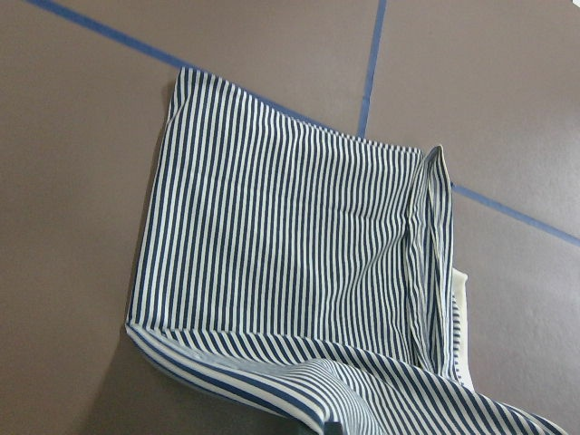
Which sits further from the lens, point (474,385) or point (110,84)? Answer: Point (474,385).
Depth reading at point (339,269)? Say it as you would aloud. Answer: Forty centimetres.
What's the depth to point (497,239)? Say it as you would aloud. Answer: Fifty centimetres.
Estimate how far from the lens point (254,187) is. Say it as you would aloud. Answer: Thirty-eight centimetres.
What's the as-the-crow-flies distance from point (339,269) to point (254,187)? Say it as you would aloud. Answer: Eleven centimetres.
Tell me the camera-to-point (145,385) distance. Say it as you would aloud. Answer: Thirty-two centimetres.
